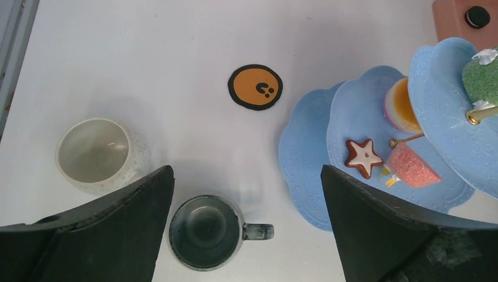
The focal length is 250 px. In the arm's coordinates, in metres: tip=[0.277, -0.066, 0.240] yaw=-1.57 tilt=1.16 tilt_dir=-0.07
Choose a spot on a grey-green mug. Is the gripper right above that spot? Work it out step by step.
Grey-green mug: pixel (205, 232)
Spot straight below the gripper: (222, 195)
Error right in the image ≈ -0.022 m
Error up in the image ≈ -0.050 m
Image right, in the arm's axes = (cos(yaw), sin(yaw)) = (cos(-1.57), sin(-1.57)) = (0.001, -1.000)
Image up, in the arm's axes = (-sin(yaw), cos(yaw)) = (1.000, 0.001)
Move = error right × image right + error up × image up = -0.022 × (0.001, -1.000) + (-0.050) × (1.000, 0.001) = (-0.050, 0.022) m
New position = tip + move = (0.277, -0.066) + (-0.050, 0.022) = (0.227, -0.044) m
Length of the move = √((-0.050)² + 0.022²) = 0.055 m
Lined up (within 0.02 m)? 0.055 ≥ 0.02, so no
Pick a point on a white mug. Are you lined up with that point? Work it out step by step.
White mug: pixel (94, 152)
Spot straight below the gripper: (222, 195)
Error right in the image ≈ -0.173 m
Error up in the image ≈ 0.053 m
Image right, in the arm's axes = (cos(yaw), sin(yaw)) = (cos(-1.57), sin(-1.57)) = (0.001, -1.000)
Image up, in the arm's axes = (-sin(yaw), cos(yaw)) = (1.000, 0.001)
Move = error right × image right + error up × image up = -0.173 × (0.001, -1.000) + 0.053 × (1.000, 0.001) = (0.053, 0.173) m
New position = tip + move = (0.277, -0.066) + (0.053, 0.173) = (0.330, 0.107) m
Length of the move = √(0.053² + 0.173²) = 0.181 m
Lined up (within 0.02 m)? 0.181 ≥ 0.02, so no
